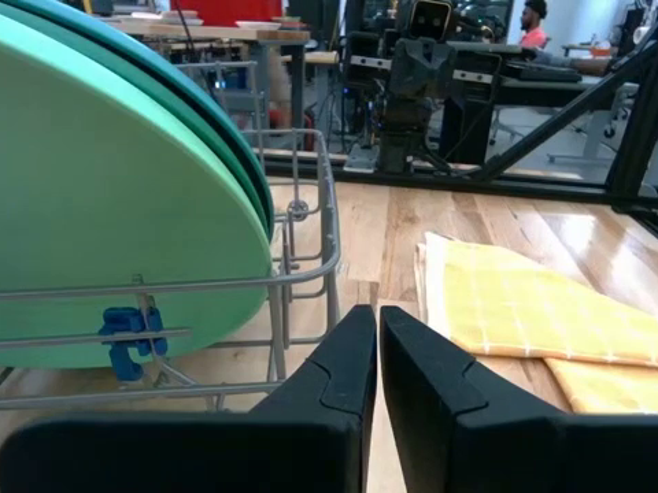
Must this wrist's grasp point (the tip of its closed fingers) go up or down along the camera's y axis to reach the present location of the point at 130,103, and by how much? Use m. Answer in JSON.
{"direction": "up", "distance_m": 0.062}

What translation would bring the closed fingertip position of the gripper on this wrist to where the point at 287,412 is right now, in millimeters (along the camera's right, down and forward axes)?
(-18, 2, -51)

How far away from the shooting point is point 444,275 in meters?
0.446

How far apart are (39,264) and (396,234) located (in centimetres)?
43.1

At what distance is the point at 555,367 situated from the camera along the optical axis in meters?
0.325

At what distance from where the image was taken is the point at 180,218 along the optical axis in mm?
179

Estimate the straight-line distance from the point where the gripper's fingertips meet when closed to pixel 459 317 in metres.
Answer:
0.297

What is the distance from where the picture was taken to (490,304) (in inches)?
15.85

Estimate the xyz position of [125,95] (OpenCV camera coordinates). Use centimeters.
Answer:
(-6.0, -4.4, 13.1)

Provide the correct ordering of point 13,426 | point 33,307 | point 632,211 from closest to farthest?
point 33,307, point 13,426, point 632,211

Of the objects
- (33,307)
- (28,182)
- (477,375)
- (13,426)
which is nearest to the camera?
(477,375)

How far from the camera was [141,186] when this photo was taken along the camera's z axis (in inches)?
6.53

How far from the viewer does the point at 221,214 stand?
17.4 cm

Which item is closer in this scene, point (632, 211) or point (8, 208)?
point (8, 208)

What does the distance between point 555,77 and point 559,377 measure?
109.2cm

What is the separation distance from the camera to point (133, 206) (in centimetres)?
17.4

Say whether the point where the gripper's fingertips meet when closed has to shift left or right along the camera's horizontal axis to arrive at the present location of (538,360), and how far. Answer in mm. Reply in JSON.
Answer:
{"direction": "right", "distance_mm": 151}

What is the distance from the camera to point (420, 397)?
7.5 cm

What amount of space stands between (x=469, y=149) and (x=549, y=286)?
0.816 meters

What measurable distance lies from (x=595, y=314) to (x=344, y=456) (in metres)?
0.422

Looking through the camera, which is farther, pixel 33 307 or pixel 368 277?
pixel 368 277

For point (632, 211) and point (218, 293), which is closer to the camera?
point (218, 293)

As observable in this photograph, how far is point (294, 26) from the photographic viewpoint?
8.281ft

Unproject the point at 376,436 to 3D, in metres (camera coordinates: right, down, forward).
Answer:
(0.029, 0.118, 0.274)

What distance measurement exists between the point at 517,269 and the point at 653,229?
0.990 feet

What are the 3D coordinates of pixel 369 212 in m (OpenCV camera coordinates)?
(0.057, -0.047, 0.628)

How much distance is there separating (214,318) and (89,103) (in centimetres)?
13.2
